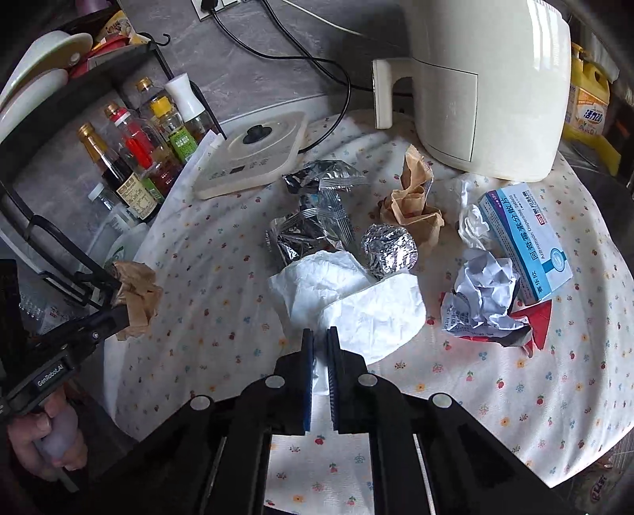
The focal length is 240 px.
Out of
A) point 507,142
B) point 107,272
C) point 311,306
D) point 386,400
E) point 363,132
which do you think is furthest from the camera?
point 363,132

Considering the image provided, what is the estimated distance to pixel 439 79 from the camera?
168 mm

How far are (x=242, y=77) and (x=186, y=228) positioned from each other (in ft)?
1.07

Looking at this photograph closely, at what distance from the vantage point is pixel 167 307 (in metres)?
0.26

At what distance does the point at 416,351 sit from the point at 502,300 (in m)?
0.07

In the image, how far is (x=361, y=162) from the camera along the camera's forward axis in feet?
0.99

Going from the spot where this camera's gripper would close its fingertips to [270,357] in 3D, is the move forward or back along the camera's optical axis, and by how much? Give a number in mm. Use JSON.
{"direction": "forward", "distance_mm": 65}

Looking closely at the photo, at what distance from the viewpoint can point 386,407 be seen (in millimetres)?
64

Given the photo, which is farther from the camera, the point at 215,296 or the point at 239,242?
the point at 239,242

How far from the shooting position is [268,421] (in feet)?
0.21

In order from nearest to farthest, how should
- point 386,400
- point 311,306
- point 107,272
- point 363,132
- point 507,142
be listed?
point 386,400, point 311,306, point 507,142, point 107,272, point 363,132

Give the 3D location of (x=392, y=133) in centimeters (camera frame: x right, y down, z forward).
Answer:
(11.5, -20.8, 31.2)

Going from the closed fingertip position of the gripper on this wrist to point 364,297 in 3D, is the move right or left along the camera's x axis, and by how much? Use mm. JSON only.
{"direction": "right", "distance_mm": 27}

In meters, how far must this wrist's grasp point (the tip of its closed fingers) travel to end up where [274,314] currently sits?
0.10

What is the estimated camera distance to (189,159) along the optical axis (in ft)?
1.29

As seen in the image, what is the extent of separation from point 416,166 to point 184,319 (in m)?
0.28

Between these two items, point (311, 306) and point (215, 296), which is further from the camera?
point (215, 296)

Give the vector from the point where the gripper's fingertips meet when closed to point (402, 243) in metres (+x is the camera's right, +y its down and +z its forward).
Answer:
(0.056, -0.055, 0.024)

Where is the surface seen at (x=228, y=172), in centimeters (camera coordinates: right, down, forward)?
(-13.4, -15.0, 33.2)

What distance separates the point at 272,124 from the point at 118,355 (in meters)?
0.46

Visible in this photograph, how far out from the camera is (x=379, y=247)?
16.1 cm

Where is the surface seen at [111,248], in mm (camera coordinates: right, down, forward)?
(-417, -46, 362)

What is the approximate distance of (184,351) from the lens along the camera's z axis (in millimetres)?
218

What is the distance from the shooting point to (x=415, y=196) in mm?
178

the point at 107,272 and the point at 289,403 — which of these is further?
the point at 107,272

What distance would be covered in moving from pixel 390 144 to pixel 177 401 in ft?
1.32

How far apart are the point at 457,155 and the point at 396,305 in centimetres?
21.0
